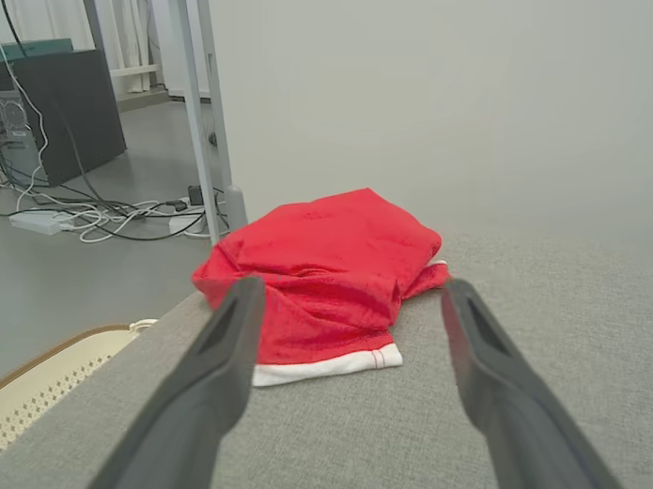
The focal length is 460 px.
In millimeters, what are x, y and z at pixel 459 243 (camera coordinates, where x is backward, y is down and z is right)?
(-450, -1, 133)

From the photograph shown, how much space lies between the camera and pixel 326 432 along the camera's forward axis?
254mm

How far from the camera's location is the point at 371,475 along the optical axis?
0.227 meters

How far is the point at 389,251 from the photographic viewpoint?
364 mm

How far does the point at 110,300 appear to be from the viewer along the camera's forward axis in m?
1.137

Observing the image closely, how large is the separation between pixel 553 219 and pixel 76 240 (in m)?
1.332

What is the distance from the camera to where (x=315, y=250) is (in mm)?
370

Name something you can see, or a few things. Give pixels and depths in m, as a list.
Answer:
- basket [21,395]: 0.665 m

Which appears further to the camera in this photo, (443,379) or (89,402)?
(89,402)

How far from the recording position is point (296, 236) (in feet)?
1.310

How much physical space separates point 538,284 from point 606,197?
43.3 centimetres

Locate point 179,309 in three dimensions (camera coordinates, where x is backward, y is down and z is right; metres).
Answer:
(-0.405, 0.056, -0.124)

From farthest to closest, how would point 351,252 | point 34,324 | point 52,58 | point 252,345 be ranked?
point 52,58, point 34,324, point 351,252, point 252,345

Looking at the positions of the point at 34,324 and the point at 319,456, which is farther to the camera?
the point at 34,324

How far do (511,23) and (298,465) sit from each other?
671 millimetres

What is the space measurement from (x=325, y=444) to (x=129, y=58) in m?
3.900

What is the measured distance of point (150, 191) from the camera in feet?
5.849

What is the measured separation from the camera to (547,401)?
6.8 cm
